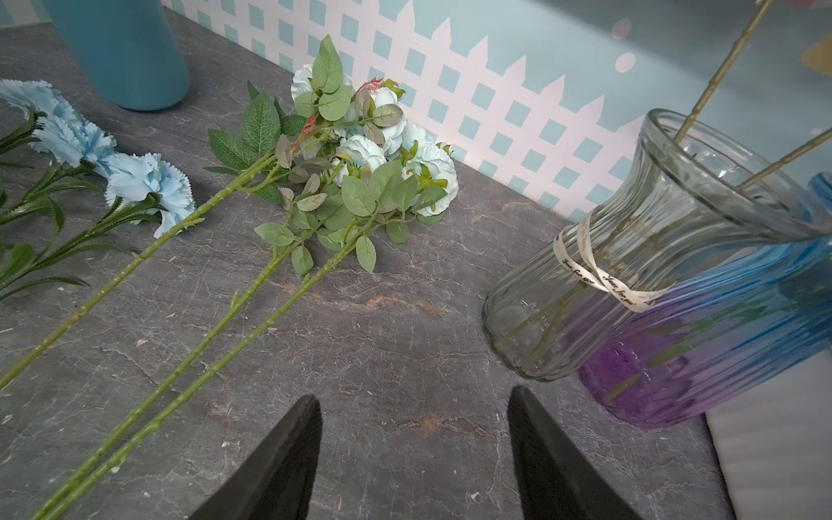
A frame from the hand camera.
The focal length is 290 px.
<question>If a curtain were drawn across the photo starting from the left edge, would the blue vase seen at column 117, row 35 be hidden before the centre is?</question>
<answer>yes</answer>
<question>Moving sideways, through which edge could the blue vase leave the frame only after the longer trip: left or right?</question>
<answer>right</answer>
